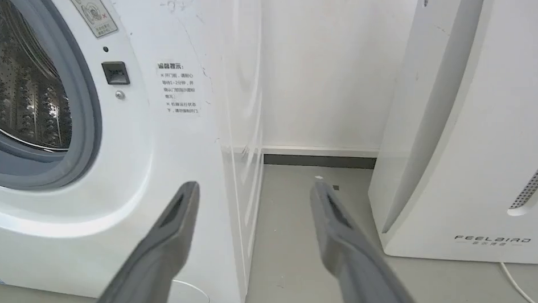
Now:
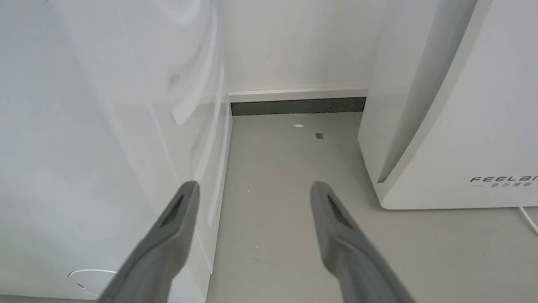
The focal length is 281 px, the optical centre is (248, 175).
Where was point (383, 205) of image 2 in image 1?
[386, 251]
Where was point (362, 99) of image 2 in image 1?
[373, 159]
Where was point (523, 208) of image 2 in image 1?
[504, 264]
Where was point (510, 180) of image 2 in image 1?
[487, 240]
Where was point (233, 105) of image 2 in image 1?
[265, 155]
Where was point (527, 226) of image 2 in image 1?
[506, 279]
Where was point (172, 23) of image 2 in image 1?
[245, 119]
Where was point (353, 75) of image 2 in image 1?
[367, 140]
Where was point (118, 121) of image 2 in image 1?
[227, 191]
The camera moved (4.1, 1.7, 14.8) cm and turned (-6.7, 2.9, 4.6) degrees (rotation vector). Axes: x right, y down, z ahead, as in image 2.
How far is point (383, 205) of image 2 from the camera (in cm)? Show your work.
Match in image 1: (386, 251)
Lens distortion: small
Without the rotation = (386, 251) rotated by (6.7, -2.9, -4.6) degrees = (370, 205)
Parallax in x = 370 - 383 = -13 px
Pixels from centre = 370 - 248 = 122 px
Depth = (focal length · move right - pixels from centre · move ahead) / parallax = (281 · 4.1 - 122 · 14.8) / (-13) = (1152.1 - 1805.6) / (-13) = -653.5 / (-13) = 50.3 cm
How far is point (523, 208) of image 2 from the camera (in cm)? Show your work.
Match in image 1: (504, 264)
Lens distortion: too large to triangulate
Depth by eye ≈ 50.3 cm
